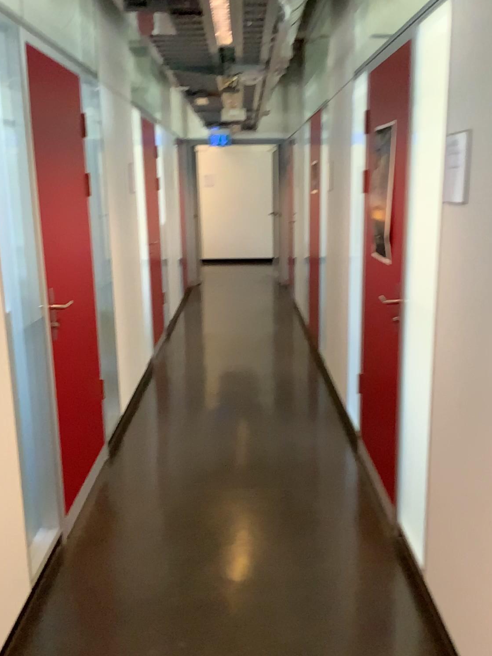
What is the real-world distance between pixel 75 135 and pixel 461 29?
7.13 ft

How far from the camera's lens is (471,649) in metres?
1.97

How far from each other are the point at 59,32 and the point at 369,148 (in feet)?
5.72

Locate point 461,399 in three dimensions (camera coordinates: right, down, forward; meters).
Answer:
(0.66, 0.22, 2.12)

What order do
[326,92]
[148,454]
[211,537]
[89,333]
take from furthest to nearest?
[326,92] → [148,454] → [89,333] → [211,537]

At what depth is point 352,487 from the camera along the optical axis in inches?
145

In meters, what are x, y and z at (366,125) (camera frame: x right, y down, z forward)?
(0.58, -0.97, 3.37)

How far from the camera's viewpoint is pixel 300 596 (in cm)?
270

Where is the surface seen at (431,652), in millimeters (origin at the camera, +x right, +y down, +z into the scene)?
(632, 1103, 2332)

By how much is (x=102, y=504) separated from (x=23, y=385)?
0.93 m

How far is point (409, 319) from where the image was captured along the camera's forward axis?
8.84ft

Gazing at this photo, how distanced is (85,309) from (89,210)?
564 mm

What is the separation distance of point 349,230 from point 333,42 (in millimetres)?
1297

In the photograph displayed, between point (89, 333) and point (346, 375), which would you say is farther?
point (346, 375)

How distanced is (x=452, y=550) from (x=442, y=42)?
5.32 ft

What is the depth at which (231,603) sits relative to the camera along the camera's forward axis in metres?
2.66

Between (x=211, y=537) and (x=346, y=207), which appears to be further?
(x=346, y=207)

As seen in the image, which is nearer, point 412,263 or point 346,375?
point 412,263

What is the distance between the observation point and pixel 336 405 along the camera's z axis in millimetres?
4895

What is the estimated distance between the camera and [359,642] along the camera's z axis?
2.41 m

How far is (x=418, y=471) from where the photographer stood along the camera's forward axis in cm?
251

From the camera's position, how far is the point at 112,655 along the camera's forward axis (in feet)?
7.75

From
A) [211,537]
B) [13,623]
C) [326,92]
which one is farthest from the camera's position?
[326,92]
